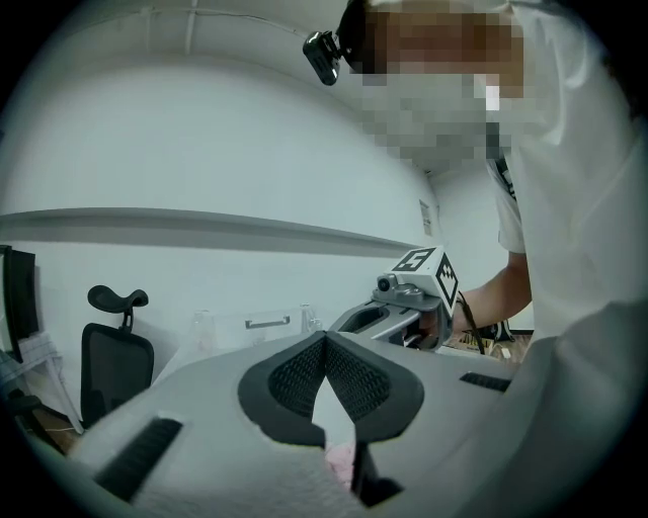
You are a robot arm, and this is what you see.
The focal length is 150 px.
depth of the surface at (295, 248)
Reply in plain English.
Seen from the camera, the surface at (295, 248) lies at a depth of 100.3 cm.
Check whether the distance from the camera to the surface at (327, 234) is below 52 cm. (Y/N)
N
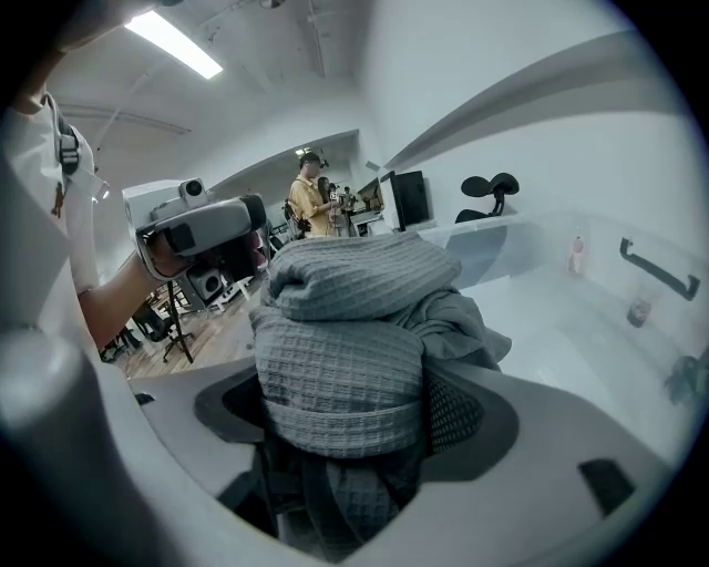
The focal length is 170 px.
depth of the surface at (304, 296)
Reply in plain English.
Seen from the camera, the surface at (304, 296) lies at a depth of 6.5 cm.
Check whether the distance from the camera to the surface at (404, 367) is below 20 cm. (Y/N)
Y
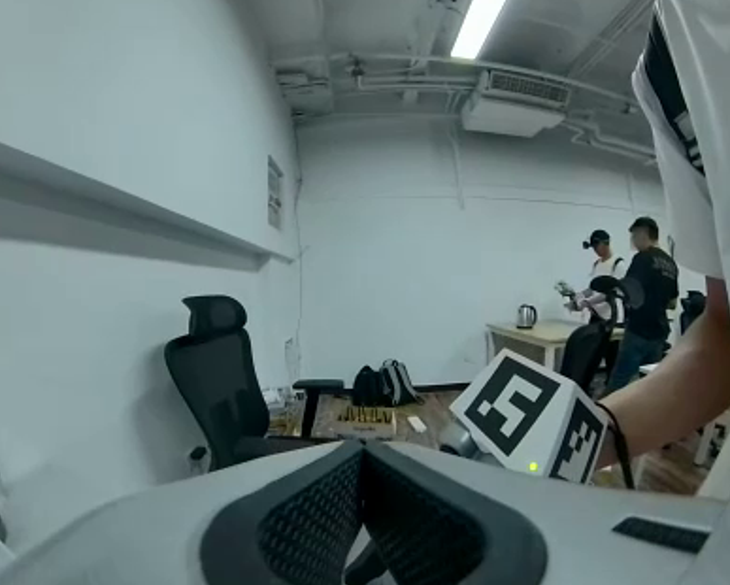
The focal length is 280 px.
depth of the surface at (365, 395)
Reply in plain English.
Seen from the camera, the surface at (365, 395) lies at a depth of 239.2 cm.
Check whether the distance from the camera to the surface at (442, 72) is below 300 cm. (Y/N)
Y
